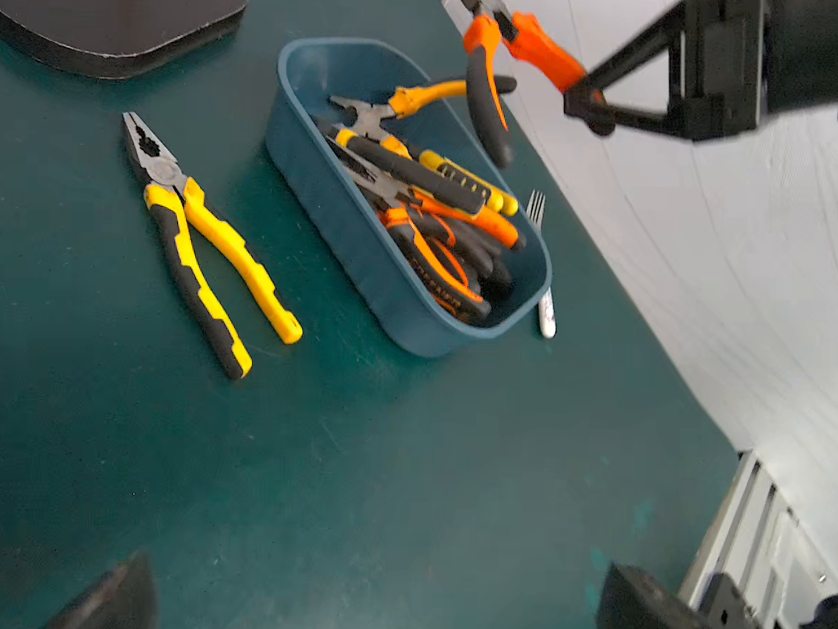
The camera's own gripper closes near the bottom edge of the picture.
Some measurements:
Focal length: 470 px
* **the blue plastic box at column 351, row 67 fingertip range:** 39.2 centimeters
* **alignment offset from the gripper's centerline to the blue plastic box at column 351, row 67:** left by 2.2 centimeters; up by 8.9 centimeters
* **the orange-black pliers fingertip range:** 29.3 centimeters
